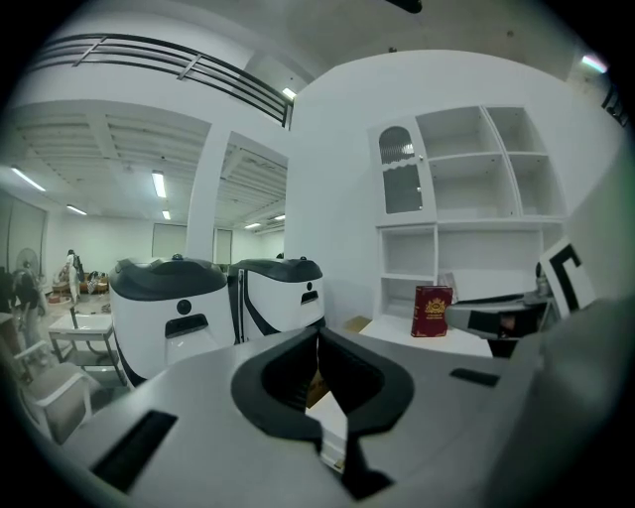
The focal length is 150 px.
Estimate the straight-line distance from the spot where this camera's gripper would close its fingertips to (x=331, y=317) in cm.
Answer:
124.3

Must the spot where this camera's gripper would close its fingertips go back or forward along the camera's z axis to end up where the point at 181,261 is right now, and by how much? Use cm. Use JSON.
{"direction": "forward", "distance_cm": 33.4}

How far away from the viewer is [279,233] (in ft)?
15.094

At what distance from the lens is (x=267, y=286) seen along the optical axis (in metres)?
0.798

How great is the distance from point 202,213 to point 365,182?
4.423ft

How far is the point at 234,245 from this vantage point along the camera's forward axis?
15.708ft

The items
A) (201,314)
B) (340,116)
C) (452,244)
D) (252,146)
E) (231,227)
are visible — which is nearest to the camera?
(201,314)

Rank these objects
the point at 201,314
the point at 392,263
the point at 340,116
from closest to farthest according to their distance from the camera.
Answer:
the point at 201,314, the point at 392,263, the point at 340,116

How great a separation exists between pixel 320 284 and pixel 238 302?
0.575m

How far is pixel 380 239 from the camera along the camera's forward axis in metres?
0.754

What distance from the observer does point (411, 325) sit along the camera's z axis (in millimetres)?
643

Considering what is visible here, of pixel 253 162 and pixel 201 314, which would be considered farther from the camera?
pixel 253 162

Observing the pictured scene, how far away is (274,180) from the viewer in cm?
268.6

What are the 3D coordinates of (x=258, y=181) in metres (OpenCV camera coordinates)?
(-1.138, -1.425, 2.674)

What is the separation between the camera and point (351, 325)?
0.870m

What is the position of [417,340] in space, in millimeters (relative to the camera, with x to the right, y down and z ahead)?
(428, 372, 513)

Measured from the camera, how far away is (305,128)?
1.573 m

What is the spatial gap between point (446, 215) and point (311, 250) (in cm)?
111.4

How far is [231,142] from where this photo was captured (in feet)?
4.311

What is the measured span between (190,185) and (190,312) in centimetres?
336.3

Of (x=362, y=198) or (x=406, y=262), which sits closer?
(x=406, y=262)

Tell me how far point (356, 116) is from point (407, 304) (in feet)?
5.339

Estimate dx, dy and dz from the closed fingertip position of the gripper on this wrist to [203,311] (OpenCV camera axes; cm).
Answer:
(-44.7, 17.3, 37.5)

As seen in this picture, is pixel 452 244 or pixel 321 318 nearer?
pixel 452 244

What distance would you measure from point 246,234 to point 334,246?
4749mm

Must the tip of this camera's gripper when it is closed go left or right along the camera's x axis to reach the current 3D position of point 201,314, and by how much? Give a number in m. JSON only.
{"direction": "left", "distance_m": 0.452}

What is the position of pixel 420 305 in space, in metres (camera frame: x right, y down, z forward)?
(0.442, 0.221, 0.546)
